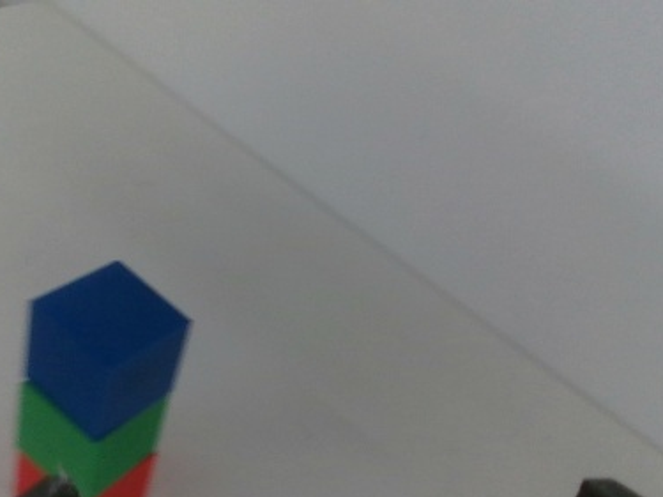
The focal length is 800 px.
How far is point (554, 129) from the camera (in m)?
0.566
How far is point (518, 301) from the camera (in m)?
0.645
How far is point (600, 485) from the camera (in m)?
0.114
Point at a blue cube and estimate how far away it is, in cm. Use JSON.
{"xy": [108, 328], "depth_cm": 34.9}
